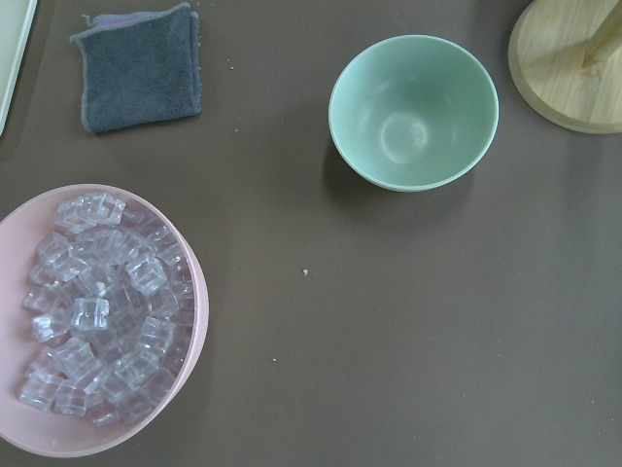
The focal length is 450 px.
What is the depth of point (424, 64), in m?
0.388
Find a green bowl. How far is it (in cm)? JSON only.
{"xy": [413, 107], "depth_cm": 40.7}
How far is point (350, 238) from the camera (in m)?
0.408
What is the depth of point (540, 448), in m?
0.355
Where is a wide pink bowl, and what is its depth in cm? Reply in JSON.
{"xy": [52, 435], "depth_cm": 33.7}
